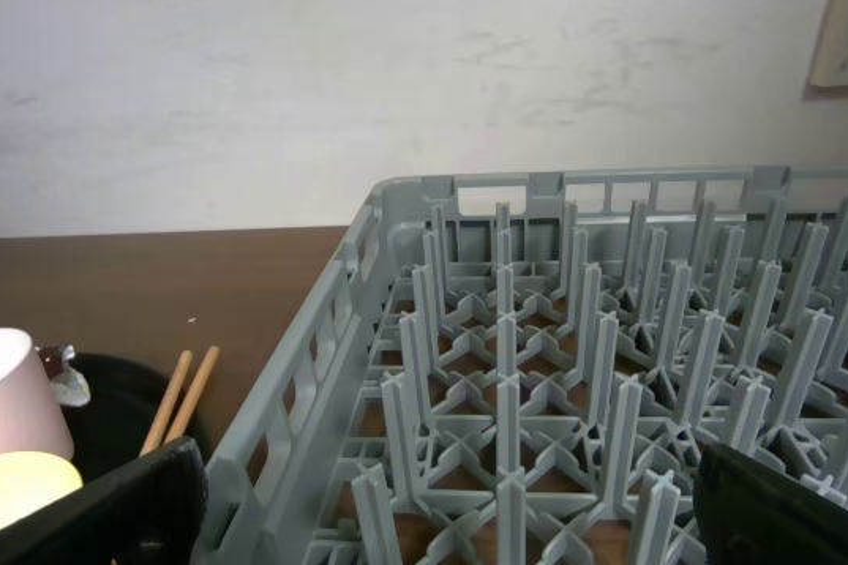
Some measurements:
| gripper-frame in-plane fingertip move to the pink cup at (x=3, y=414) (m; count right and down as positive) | [-0.236, 0.106] |
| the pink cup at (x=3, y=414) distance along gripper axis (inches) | 5.6 |
